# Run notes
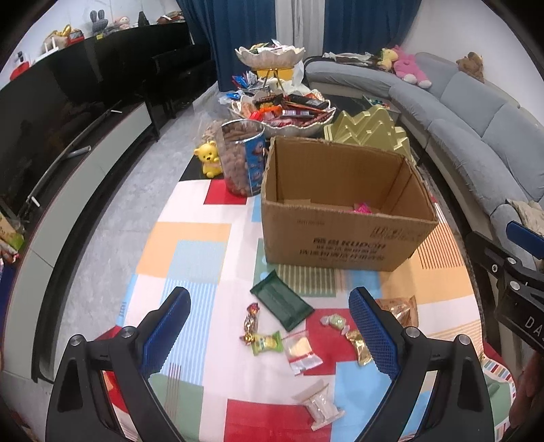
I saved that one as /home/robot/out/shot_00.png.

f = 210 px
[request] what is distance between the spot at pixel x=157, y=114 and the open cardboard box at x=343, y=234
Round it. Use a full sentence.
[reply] The spot at pixel x=157, y=114 and the open cardboard box at x=343, y=234 sit about 204cm from each other.
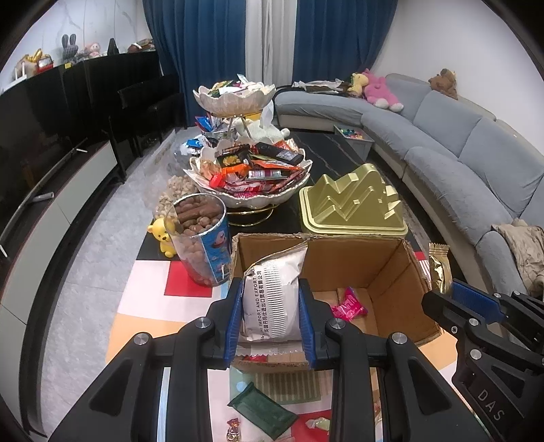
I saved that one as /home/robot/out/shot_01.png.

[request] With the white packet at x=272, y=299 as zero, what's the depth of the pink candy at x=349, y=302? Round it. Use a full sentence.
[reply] The depth of the pink candy at x=349, y=302 minus the depth of the white packet at x=272, y=299 comes out to 20cm.
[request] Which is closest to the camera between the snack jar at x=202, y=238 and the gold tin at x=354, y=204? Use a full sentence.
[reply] Between the snack jar at x=202, y=238 and the gold tin at x=354, y=204, the one more in the foreground is the snack jar.
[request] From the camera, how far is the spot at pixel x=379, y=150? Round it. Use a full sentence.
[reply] From where the picture was taken, the spot at pixel x=379, y=150 is about 137cm away.
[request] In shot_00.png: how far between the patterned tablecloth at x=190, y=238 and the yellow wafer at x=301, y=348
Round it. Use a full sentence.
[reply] Between the patterned tablecloth at x=190, y=238 and the yellow wafer at x=301, y=348, the distance is 28cm.
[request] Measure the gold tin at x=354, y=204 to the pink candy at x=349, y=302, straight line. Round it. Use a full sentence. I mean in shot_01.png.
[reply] A straight line from the gold tin at x=354, y=204 to the pink candy at x=349, y=302 would be 16cm long.
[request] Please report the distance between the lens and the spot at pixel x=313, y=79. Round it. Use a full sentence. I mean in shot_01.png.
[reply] Seen from the camera, the spot at pixel x=313, y=79 lies at a depth of 197cm.
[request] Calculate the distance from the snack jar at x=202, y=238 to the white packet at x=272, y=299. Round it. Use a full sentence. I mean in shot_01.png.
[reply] The actual distance between the snack jar at x=202, y=238 and the white packet at x=272, y=299 is close to 20cm.
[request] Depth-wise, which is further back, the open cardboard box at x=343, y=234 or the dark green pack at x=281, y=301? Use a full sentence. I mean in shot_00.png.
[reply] Depth comparison of the open cardboard box at x=343, y=234 and the dark green pack at x=281, y=301: the farther is the dark green pack.
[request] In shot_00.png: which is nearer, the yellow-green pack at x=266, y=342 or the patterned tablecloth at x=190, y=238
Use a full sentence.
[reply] Of the yellow-green pack at x=266, y=342 and the patterned tablecloth at x=190, y=238, the shallower in depth is the yellow-green pack.
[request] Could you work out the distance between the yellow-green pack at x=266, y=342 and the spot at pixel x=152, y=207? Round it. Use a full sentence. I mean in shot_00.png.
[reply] Measured in 3D, the distance from the yellow-green pack at x=266, y=342 to the spot at pixel x=152, y=207 is 104cm.
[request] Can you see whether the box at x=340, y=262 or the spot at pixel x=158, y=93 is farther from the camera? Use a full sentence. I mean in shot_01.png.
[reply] Of the box at x=340, y=262 and the spot at pixel x=158, y=93, the more remote from the camera is the spot at pixel x=158, y=93.
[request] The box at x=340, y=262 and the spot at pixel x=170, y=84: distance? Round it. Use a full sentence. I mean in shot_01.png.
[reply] Between the box at x=340, y=262 and the spot at pixel x=170, y=84, the distance is 248cm.
